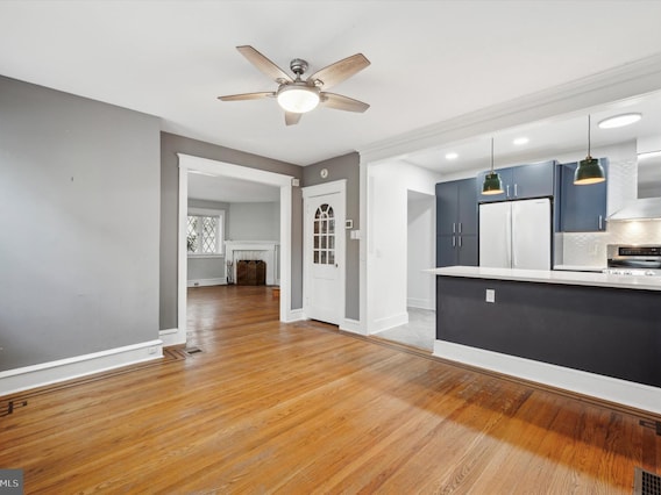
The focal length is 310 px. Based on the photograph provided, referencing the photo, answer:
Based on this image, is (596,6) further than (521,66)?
No

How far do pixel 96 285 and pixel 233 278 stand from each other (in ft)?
22.5

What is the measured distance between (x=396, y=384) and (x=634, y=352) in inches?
72.2

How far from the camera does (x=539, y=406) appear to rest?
2.49 metres

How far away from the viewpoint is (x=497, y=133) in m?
3.22

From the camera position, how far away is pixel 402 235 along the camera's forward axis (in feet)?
16.6

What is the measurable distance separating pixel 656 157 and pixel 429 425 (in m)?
4.32

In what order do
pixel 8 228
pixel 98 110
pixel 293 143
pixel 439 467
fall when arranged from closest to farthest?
pixel 439 467, pixel 8 228, pixel 98 110, pixel 293 143

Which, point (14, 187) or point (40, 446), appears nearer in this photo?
point (40, 446)

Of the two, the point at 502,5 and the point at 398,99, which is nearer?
the point at 502,5

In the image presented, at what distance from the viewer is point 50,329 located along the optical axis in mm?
2645

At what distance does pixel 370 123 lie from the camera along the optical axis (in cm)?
356

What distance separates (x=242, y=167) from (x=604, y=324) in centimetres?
435

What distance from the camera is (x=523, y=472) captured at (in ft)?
5.76

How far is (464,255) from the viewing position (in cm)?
559

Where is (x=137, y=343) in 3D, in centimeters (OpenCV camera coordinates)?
(-201, 100, 315)

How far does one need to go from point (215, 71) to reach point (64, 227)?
1949mm

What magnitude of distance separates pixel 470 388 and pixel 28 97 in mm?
4579

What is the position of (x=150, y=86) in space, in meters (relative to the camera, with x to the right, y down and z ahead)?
(-1.59, -1.42, 2.67)

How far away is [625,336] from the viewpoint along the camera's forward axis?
2.58 m

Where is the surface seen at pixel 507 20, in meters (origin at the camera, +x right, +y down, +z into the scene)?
(1.09, -1.41, 1.99)

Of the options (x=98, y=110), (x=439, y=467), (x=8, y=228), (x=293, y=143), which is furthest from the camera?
(x=293, y=143)

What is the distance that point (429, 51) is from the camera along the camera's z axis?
89.4 inches
